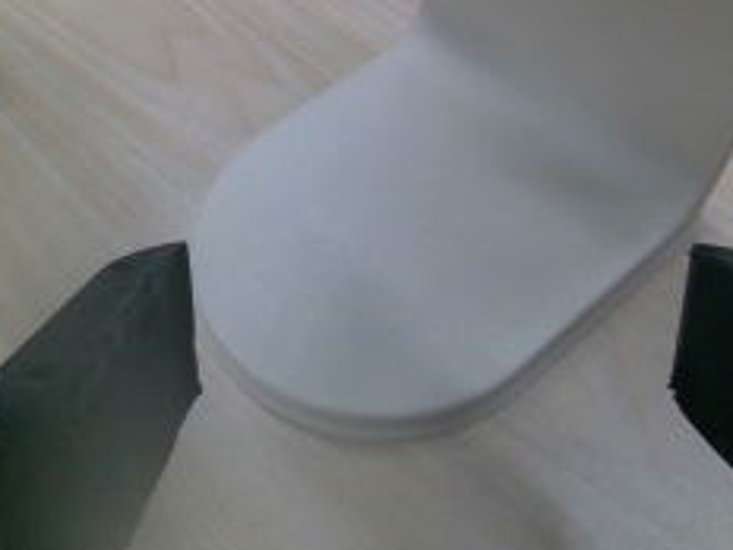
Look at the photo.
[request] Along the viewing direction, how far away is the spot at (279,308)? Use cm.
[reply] 17.1 centimeters.
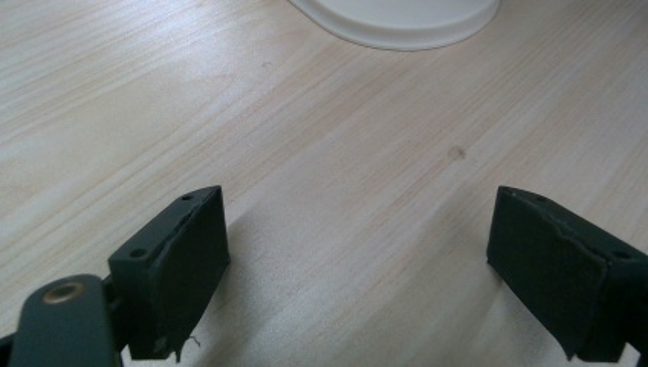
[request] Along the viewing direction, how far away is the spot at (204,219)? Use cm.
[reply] 7.5 centimeters.
